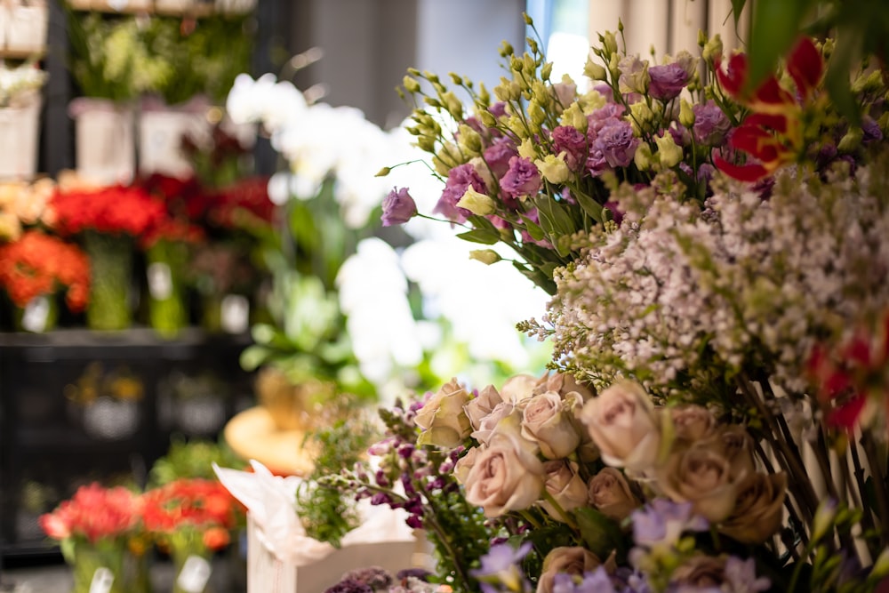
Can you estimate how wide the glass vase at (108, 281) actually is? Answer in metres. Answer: 0.12 m, roughly.
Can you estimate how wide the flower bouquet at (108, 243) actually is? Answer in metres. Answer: 0.30 m, roughly.
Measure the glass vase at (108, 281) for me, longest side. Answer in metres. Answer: That's around 0.27 m.
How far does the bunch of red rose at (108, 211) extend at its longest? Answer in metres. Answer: About 0.32 m.
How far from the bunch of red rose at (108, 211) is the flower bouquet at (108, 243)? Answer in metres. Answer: I get 0.12 m.
